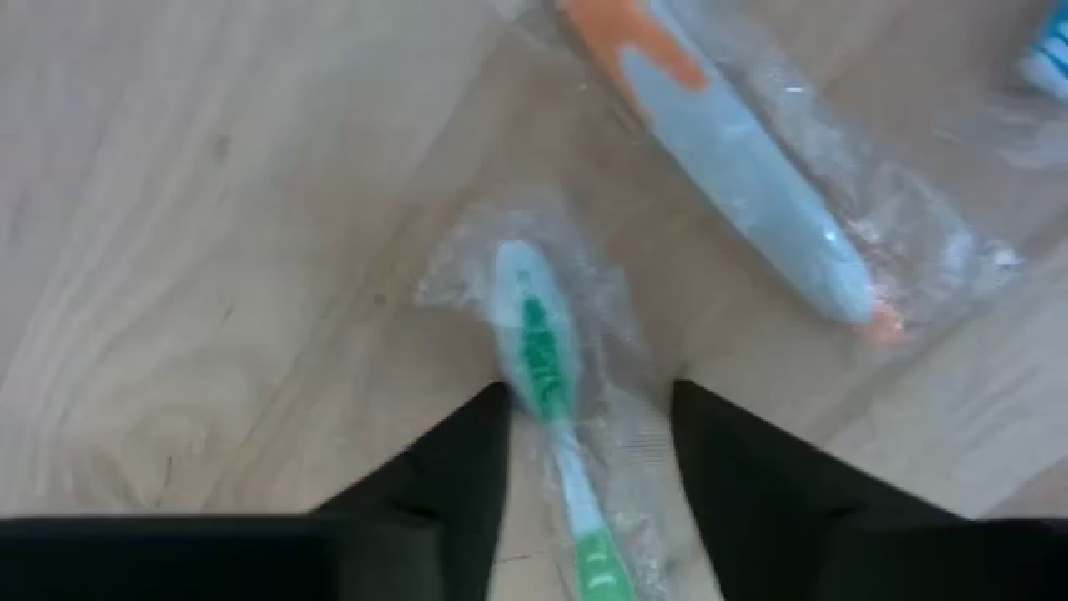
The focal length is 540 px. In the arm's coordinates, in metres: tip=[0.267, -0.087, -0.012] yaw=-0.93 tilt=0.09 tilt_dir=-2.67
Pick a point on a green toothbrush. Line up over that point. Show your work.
Green toothbrush: at (536, 333)
Going straight down, the gripper lands at: (588, 400)
Error right in the image: about -0.010 m
Error up in the image: about 0.016 m
Image right, in the arm's axes = (cos(yaw), sin(yaw)) = (cos(-0.93), sin(-0.93)) = (0.598, -0.802)
Image up, in the arm's axes = (-sin(yaw), cos(yaw)) = (0.802, 0.598)
Move = error right * image right + error up * image up = -0.010 * (0.598, -0.802) + 0.016 * (0.802, 0.598) = (0.007, 0.018) m
Target = tip + move = (0.267, -0.087) + (0.007, 0.018) = (0.274, -0.069) m
Length of the move = sqrt(0.007^2 + 0.018^2) = 0.019 m
Lined up before the move (within 0.02 m)? 0.019 < 0.02, so yes
